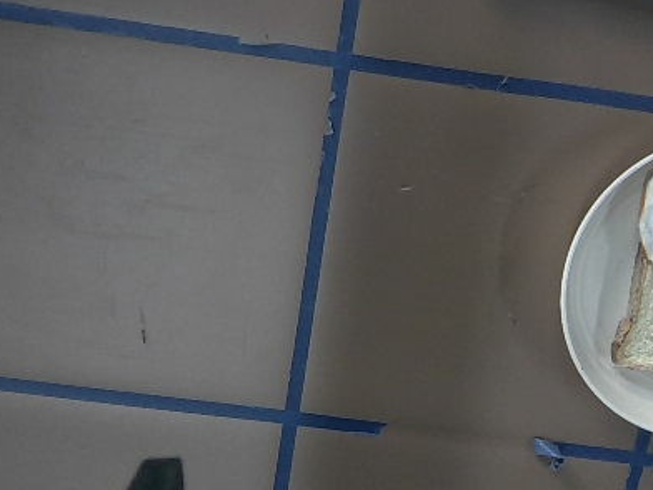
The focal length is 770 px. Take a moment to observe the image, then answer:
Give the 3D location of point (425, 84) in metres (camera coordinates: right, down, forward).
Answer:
(0.062, -0.100, 0.472)

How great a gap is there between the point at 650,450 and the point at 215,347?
0.306 m

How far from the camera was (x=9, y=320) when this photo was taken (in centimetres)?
51.3

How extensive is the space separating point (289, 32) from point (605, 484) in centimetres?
37.4

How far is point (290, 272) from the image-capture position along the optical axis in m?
0.503

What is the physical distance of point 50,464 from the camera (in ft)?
1.767

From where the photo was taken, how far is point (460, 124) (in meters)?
0.478

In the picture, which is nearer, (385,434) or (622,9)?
(622,9)

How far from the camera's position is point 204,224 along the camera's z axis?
0.496 metres

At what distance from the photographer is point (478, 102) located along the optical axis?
47.4 cm

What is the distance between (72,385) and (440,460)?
9.94 inches

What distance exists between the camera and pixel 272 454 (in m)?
0.536

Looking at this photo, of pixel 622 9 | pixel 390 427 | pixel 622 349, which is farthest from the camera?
pixel 390 427

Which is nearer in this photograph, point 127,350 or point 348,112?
point 348,112

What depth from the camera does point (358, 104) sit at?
1.560 ft

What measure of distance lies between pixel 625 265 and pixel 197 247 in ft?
0.904

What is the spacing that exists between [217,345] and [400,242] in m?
0.139

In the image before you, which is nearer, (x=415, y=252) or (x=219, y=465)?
(x=415, y=252)

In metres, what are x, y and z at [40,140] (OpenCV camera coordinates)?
(-0.177, -0.065, 0.483)

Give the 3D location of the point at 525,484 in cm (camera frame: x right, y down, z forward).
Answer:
(13.8, 16.5, 54.0)

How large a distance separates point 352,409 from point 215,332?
10.5cm

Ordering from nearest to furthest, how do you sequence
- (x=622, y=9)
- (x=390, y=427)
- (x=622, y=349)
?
1. (x=622, y=9)
2. (x=622, y=349)
3. (x=390, y=427)

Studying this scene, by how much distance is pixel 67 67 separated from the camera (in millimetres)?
471
